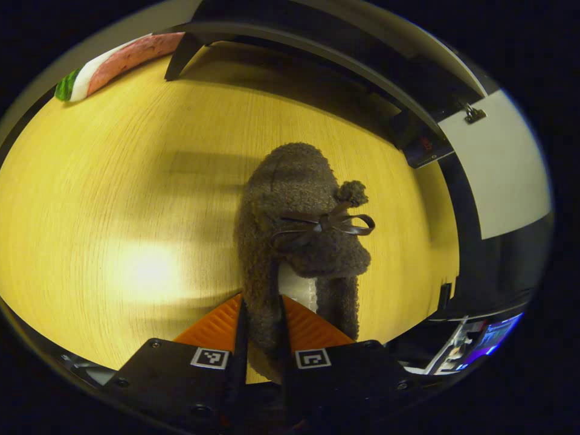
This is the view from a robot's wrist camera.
From the camera, how far is the floor at x=118, y=212? No need to be exact. Answer in a sentence.
Answer: From the viewpoint of this photo, the floor at x=118, y=212 is 12 cm away.
What's the depth to the spot at x=144, y=234? No need to be exact. Answer in a sentence.
Answer: The spot at x=144, y=234 lies at roughly 13 cm from the camera.
What margin of depth does the spot at x=115, y=206 have over the spot at x=233, y=321? No need to be exact. Answer in a sentence.
Answer: The distance from the camera to the spot at x=115, y=206 exceeds that to the spot at x=233, y=321 by 2 cm.
